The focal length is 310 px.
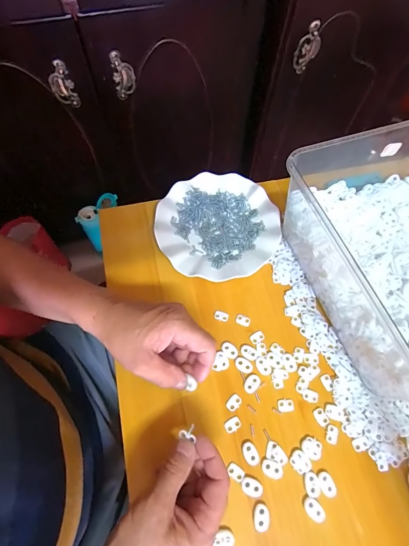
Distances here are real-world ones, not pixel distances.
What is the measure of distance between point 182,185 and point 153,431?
13.66 inches

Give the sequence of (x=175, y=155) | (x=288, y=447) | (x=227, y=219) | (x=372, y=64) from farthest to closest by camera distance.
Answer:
1. (x=175, y=155)
2. (x=372, y=64)
3. (x=227, y=219)
4. (x=288, y=447)

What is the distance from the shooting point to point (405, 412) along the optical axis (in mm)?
370

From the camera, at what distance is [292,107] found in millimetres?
695

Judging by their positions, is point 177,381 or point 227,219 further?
point 227,219

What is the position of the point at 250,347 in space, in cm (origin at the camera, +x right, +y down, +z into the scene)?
(5.9, 9.7, 40.0)

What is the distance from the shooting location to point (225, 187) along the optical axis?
1.623 ft

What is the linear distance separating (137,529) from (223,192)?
0.42m

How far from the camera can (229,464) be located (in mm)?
346

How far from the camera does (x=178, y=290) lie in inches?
17.08

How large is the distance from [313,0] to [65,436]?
740 millimetres

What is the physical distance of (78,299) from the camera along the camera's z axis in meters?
0.33

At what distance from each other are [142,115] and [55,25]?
9.27 inches

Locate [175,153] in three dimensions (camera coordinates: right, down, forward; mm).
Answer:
(-77, -319, 812)

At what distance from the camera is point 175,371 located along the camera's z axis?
314 millimetres

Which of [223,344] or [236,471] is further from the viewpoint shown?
[223,344]

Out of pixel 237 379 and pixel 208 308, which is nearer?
pixel 237 379

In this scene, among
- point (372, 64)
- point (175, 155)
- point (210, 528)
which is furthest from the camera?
point (175, 155)

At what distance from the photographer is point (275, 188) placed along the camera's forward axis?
1.695 ft

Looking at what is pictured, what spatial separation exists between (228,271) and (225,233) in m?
0.07

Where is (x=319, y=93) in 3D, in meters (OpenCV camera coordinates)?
(0.254, -0.396, 0.673)

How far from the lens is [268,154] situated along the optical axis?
0.82m

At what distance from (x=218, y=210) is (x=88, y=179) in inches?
19.03
